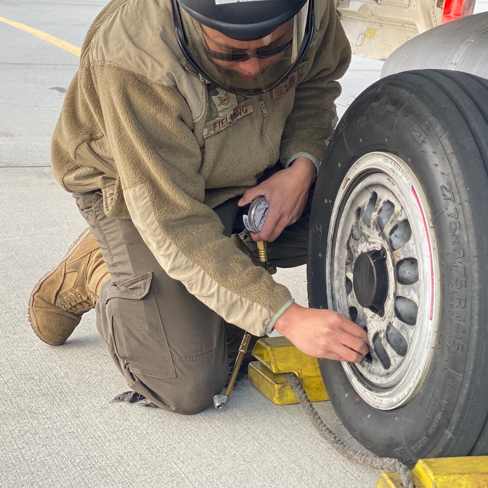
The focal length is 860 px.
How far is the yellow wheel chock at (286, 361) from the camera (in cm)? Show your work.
Endpoints: (248, 374), (320, 374)
Actual size ≈ 18.7 cm
Size in pixels = 320 - 248 = 72 px
Distance from the camera = focal length · actual size / size in pixels = 860 · 18.7 / 72 = 223.4 cm
